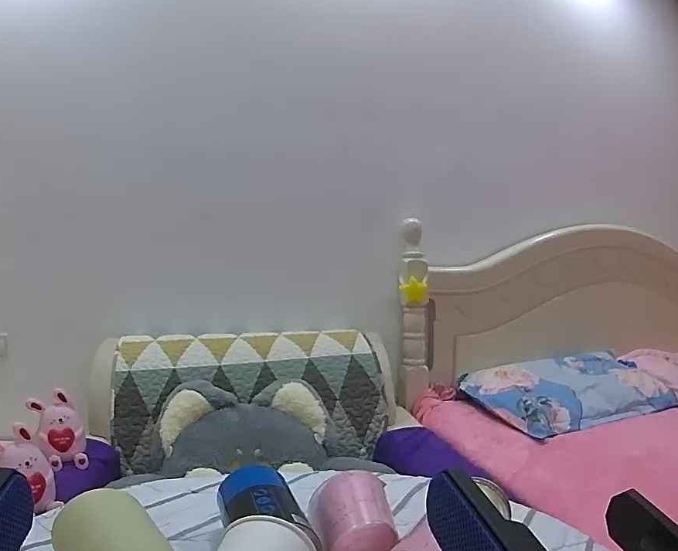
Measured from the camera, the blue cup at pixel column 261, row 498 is 32.4 centimetres away.
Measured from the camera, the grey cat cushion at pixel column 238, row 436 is 91.9 centimetres away.
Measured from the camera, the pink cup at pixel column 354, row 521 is 31.2 centimetres away.
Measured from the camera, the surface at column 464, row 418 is 116.1 centimetres away.
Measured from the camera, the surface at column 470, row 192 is 142.1 centimetres away.
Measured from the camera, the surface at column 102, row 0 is 115.4 centimetres away.
